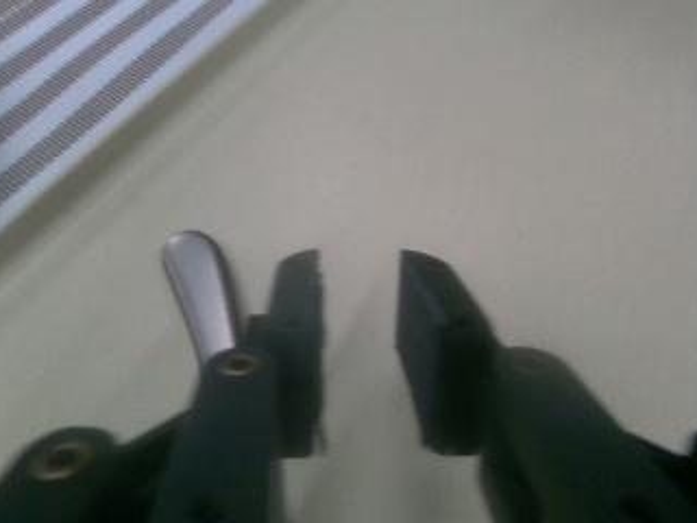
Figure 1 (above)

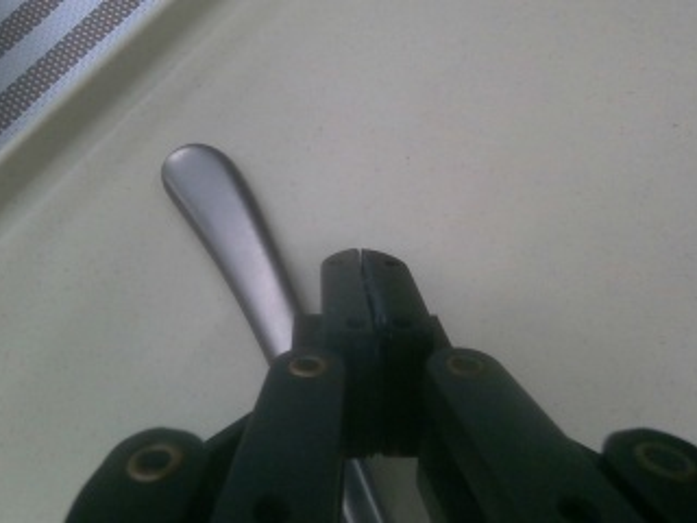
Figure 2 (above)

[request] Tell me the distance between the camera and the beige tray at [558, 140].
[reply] 0.132 m
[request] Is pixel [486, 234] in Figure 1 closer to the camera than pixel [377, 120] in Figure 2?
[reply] nope
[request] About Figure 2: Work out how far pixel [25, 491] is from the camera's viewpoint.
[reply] 0.102 m
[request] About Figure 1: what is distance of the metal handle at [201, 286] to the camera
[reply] 0.145 m
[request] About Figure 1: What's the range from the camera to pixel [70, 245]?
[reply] 0.146 m
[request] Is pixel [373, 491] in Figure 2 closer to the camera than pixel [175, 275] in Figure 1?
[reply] yep
